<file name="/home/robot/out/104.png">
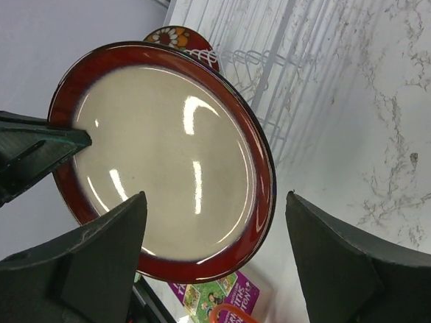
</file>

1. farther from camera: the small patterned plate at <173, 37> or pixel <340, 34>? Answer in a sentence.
That's the small patterned plate at <173, 37>.
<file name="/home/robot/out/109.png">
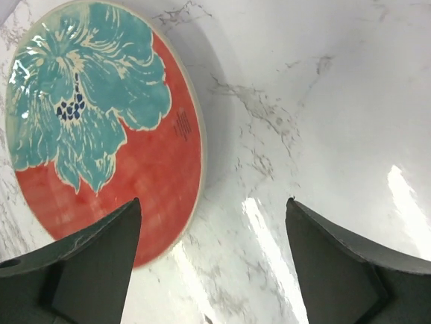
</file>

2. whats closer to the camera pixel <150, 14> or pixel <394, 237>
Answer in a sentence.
Pixel <394, 237> is nearer the lens.
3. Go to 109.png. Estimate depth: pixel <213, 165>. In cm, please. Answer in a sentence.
Its depth is about 21.9 centimeters.
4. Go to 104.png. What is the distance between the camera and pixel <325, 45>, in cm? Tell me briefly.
Maybe 39.2 centimeters.
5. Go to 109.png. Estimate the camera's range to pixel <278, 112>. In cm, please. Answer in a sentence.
The camera is 19.2 centimeters from pixel <278, 112>.
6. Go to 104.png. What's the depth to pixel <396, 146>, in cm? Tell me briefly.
About 30.1 centimeters.
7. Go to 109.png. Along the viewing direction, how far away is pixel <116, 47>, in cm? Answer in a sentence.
Its depth is about 21.9 centimeters.
